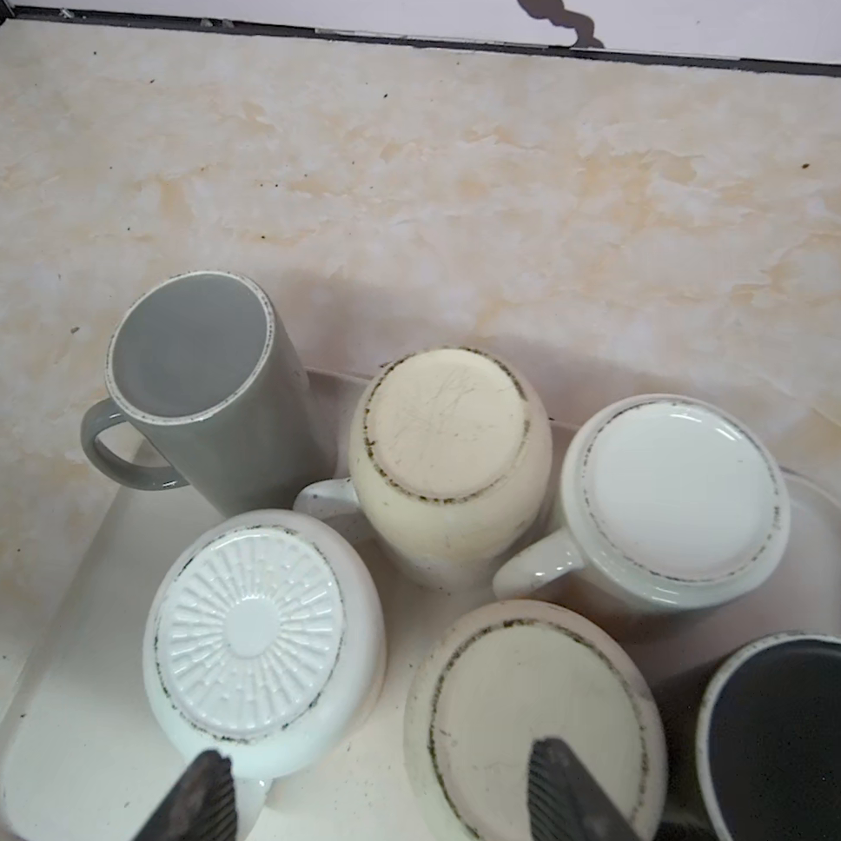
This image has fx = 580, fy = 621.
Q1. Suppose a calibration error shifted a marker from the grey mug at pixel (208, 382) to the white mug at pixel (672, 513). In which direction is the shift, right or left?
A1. right

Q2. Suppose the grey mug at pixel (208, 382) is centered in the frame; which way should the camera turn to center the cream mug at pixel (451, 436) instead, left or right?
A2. right

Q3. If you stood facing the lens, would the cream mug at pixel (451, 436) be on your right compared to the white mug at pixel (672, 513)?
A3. yes

